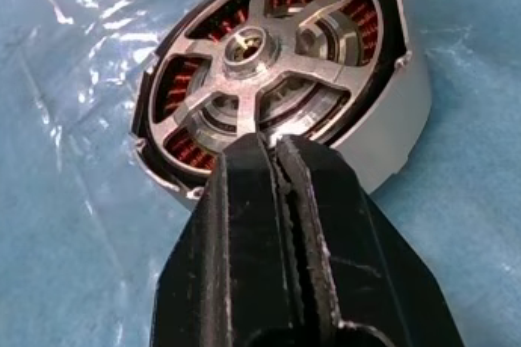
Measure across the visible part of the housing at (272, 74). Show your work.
Real span ≈ 8.5 cm
Edges: (142, 78), (428, 71)
Span in the image = √((428 − 142)² + (78 − 71)²) = 286 px
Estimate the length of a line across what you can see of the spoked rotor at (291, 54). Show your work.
Real span ≈ 7.0 cm
Edges: (153, 98), (378, 28)
Span in the image = √((378 − 153)² + (98 − 28)²) = 236 px
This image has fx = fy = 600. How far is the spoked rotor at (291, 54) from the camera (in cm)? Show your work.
Depth = focal length × real span / span in the image = 600 × 7.0 / 236 = 17.8 cm
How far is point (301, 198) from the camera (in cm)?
7.7
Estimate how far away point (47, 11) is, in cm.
33.2
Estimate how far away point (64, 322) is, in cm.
18.9
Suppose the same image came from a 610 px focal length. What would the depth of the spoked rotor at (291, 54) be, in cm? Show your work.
Depth = focal length × real span / span in the image = 610 × 7.0 / 236 = 18.1 cm
